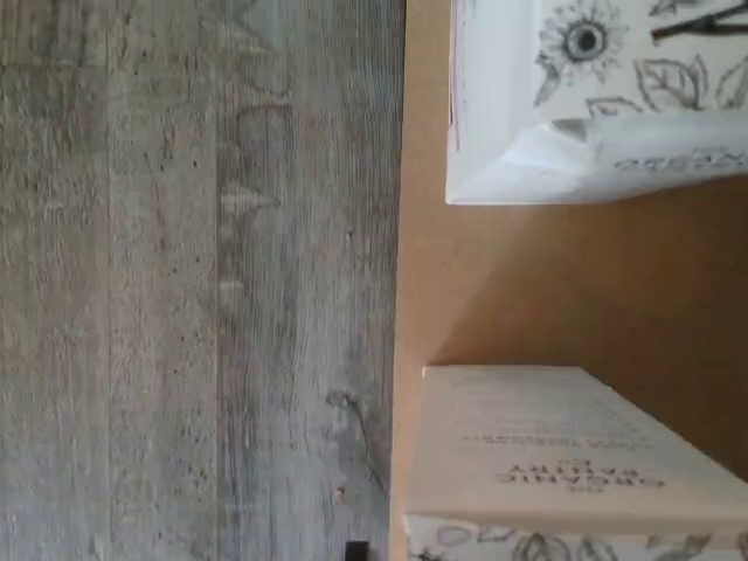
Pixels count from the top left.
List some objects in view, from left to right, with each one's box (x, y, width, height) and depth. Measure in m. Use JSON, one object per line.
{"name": "brown cardboard sheet", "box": [390, 0, 358, 561], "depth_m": 0.292}
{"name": "white floral box", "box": [446, 0, 302, 205], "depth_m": 0.112}

